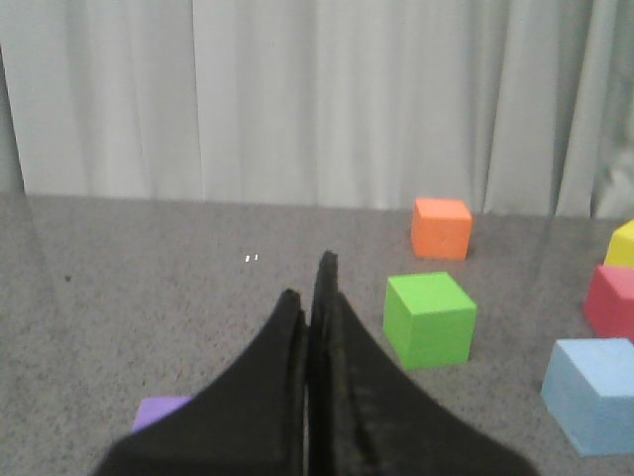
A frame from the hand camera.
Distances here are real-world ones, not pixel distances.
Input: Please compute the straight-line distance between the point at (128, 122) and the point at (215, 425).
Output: around 754 mm
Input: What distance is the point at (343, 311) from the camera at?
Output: around 106 mm
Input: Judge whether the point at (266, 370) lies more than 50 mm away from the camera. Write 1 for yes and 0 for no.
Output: 1
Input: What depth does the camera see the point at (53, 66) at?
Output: around 716 mm
